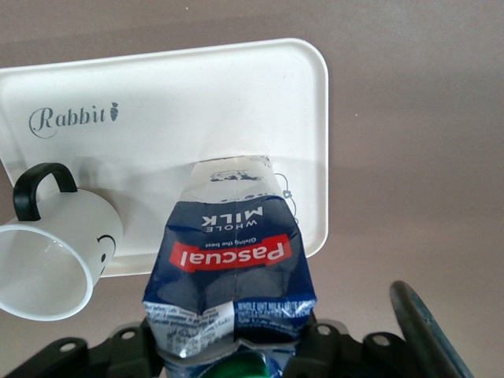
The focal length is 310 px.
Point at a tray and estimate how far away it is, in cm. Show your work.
Position in the image: (130, 121)
Edges: (8, 177), (327, 143)
Apparent span = sqrt((327 - 8)^2 + (177 - 143)^2) = 321 px
Actual span ≈ 31.6 cm
Distance = focal length * actual span / apparent span = 310 * 31.6 / 321 = 30.5 cm
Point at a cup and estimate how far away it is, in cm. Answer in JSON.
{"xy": [64, 238], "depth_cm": 23.5}
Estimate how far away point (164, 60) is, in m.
0.263
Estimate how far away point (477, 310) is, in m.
0.385
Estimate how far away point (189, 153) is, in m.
0.295
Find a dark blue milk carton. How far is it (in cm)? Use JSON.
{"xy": [230, 287], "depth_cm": 11.9}
